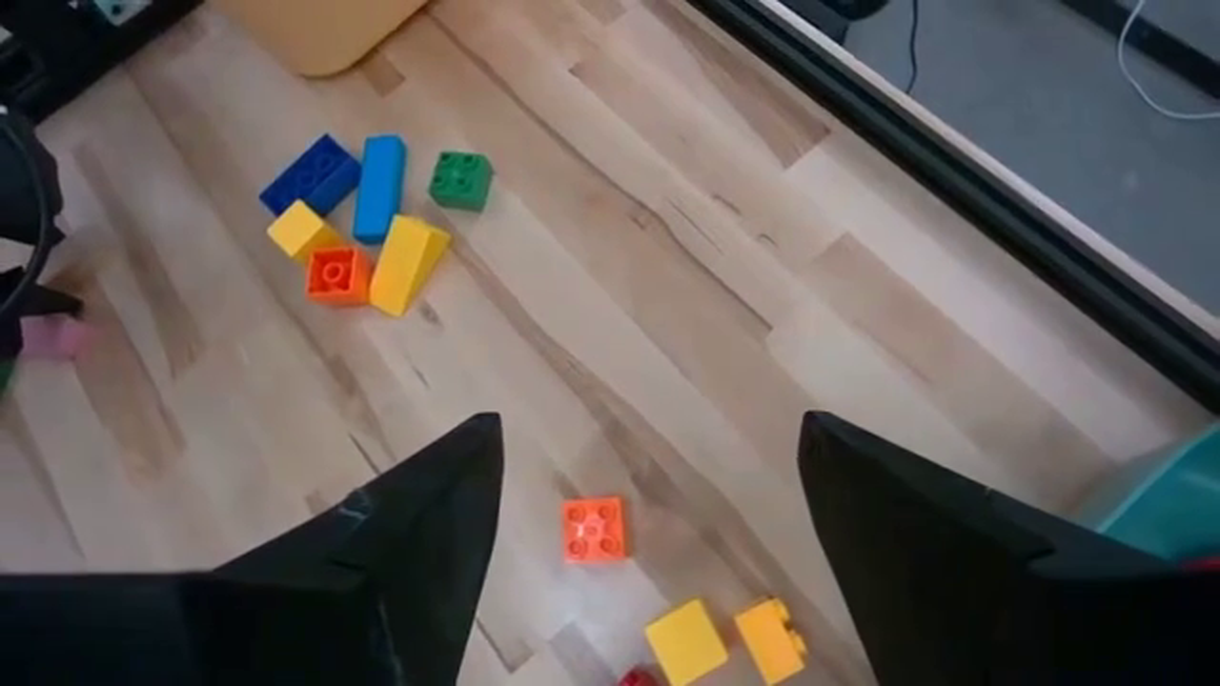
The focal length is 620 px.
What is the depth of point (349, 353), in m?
0.40
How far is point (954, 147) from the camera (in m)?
0.36
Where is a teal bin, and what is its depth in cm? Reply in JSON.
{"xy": [1154, 517], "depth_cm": 29.7}
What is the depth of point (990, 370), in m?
0.33
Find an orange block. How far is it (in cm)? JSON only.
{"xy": [595, 526], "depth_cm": 32.3}
